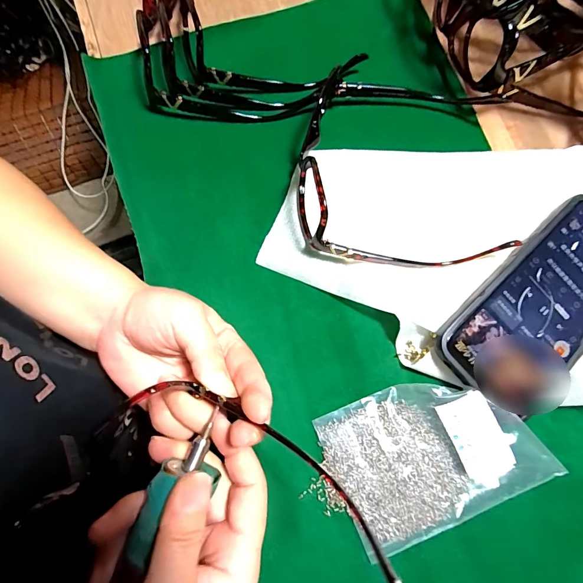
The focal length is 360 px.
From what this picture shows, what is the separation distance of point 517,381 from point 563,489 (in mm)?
80

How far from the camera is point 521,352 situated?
0.24 meters

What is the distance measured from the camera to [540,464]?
0.747ft

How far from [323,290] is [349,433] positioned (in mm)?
102

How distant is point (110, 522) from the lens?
0.579 ft

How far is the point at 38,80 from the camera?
78.5cm

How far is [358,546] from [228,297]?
18.7cm

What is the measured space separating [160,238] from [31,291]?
3.57 inches

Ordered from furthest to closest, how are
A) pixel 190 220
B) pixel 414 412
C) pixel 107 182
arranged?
1. pixel 107 182
2. pixel 190 220
3. pixel 414 412

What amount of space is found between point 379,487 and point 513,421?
0.315 ft

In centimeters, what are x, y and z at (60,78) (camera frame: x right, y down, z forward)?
(-49.7, -45.7, 76.7)

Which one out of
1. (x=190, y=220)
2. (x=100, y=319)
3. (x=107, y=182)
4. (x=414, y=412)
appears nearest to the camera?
(x=100, y=319)

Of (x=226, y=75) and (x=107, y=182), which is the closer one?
(x=226, y=75)

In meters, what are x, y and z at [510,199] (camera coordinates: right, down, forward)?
(0.166, -0.070, 0.271)

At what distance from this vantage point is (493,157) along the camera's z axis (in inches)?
10.60

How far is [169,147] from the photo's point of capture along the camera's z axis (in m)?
0.29

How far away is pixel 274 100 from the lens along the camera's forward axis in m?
0.30

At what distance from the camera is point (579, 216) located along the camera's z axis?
0.26 metres

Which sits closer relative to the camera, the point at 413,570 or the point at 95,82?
the point at 413,570

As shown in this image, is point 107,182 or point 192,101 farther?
point 107,182

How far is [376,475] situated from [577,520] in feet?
0.45

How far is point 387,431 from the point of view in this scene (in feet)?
0.80

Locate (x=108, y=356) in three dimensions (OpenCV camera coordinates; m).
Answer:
(-0.111, 0.040, 0.218)
